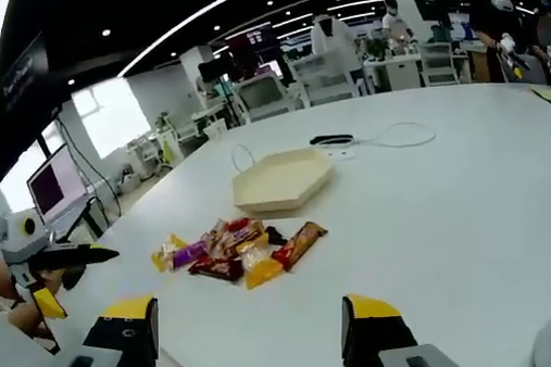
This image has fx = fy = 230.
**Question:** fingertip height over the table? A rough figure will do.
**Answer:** 109 millimetres.

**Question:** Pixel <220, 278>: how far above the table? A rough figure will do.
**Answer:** 0 millimetres.

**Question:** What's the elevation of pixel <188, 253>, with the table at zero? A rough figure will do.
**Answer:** 17 millimetres.

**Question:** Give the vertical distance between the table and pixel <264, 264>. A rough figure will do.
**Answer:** 15 millimetres.

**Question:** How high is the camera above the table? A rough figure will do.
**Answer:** 213 millimetres.

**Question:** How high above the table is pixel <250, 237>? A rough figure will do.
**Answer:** 20 millimetres.

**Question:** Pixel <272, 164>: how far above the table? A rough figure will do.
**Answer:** 19 millimetres.

